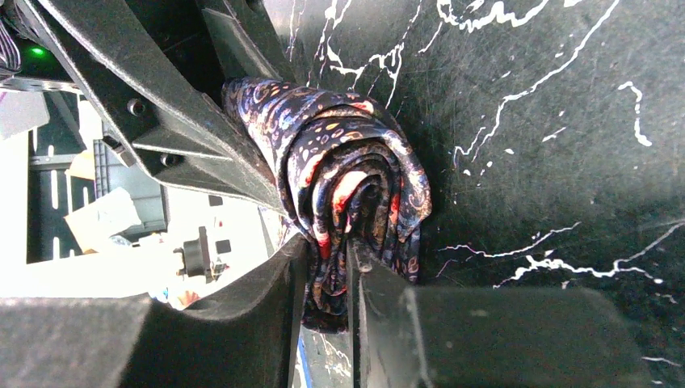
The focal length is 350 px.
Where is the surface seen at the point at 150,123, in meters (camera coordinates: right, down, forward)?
(-0.083, -0.032, 0.150)

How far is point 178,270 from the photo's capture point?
3.278 feet

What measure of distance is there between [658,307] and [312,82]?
19.1cm

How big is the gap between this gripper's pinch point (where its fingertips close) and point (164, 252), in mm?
2156

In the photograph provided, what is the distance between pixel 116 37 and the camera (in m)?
0.114

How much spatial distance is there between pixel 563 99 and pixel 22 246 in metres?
2.774

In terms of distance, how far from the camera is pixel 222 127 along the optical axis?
131 millimetres

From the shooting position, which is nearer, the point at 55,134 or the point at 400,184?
the point at 400,184

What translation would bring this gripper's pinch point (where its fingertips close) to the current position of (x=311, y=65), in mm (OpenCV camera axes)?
(-11, -98, 62)

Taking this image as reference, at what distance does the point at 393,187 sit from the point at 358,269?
0.036m

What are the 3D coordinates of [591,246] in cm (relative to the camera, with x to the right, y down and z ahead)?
(5.6, 1.1, 7.8)

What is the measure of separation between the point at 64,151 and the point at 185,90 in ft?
9.441

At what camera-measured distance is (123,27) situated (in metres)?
0.115

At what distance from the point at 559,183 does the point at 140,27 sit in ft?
0.450

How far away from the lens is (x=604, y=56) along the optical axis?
0.071 metres

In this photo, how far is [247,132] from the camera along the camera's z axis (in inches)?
5.38

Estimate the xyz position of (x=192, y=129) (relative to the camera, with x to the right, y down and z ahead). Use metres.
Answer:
(-0.060, -0.027, 0.140)

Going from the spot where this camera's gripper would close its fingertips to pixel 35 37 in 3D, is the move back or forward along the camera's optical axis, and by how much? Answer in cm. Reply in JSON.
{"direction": "forward", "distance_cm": 3.6}

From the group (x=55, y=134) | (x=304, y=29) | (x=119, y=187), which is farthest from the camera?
(x=55, y=134)

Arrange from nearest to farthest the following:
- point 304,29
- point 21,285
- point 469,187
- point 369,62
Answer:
point 469,187 → point 369,62 → point 304,29 → point 21,285

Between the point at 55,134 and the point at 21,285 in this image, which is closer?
the point at 21,285

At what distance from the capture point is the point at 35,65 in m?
0.207

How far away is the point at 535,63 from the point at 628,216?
41mm

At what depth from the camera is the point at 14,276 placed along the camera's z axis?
67.86 inches

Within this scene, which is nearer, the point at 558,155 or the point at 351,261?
the point at 558,155

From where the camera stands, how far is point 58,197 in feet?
7.442

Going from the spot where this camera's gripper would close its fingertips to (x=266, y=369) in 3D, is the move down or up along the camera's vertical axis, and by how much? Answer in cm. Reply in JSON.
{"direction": "down", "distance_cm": 2.6}
